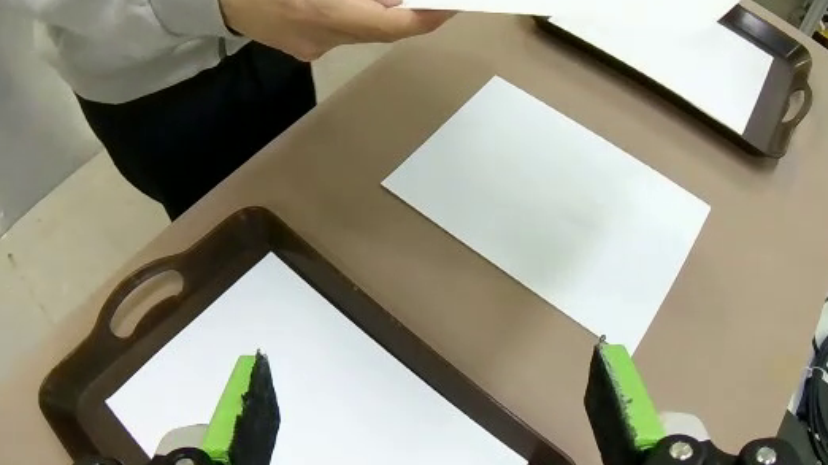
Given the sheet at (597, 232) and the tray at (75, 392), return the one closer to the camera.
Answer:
the tray
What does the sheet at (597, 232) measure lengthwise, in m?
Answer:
0.294 m
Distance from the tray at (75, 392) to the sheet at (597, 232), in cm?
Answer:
52.6 cm
